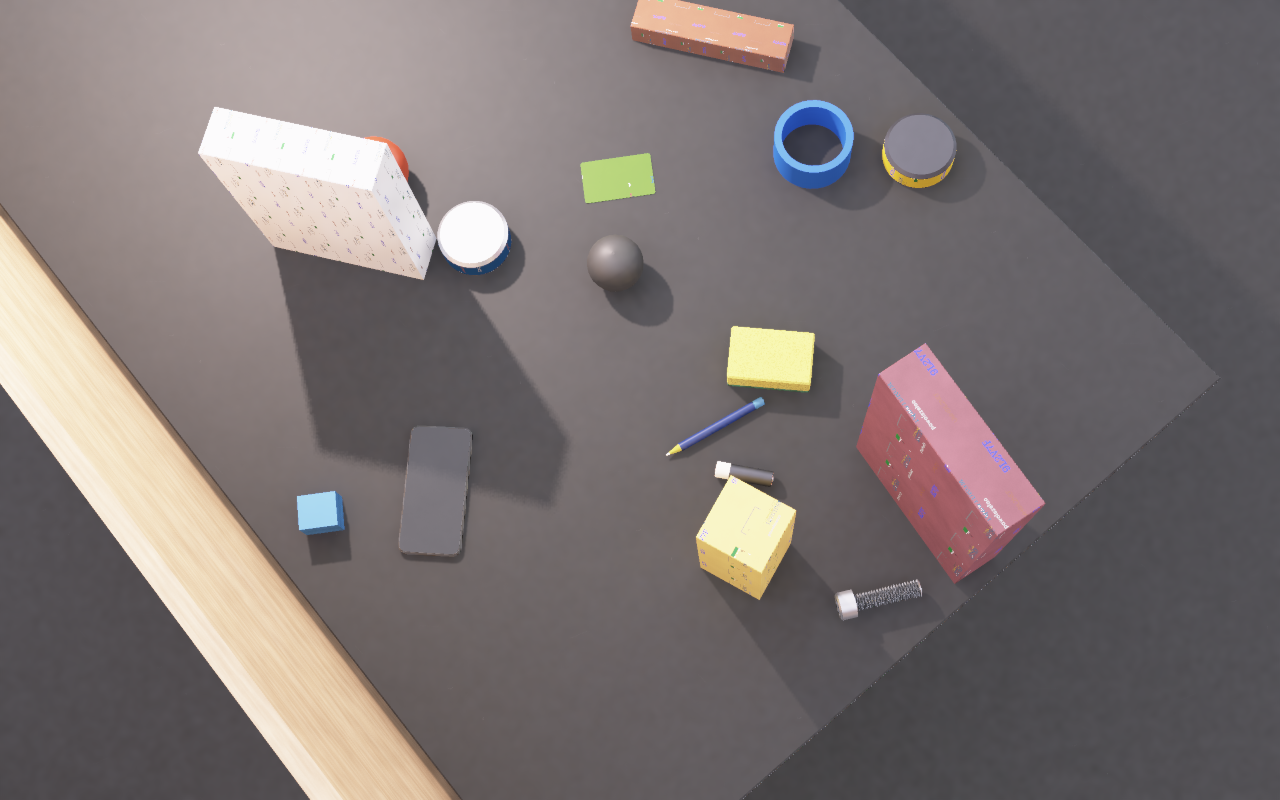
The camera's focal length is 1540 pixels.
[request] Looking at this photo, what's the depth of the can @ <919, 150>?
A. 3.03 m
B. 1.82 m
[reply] B.
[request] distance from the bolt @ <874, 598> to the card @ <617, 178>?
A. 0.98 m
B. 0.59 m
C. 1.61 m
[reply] B.
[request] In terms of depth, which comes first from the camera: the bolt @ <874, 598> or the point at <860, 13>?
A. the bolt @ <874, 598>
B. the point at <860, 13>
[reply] A.
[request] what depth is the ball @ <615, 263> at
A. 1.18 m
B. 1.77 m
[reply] B.
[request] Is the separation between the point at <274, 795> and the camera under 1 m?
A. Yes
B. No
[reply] B.
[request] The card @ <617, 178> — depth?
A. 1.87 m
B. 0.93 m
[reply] A.
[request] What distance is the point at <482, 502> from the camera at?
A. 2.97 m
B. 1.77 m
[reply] B.
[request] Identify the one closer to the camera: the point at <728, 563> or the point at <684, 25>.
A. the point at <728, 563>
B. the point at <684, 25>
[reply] A.
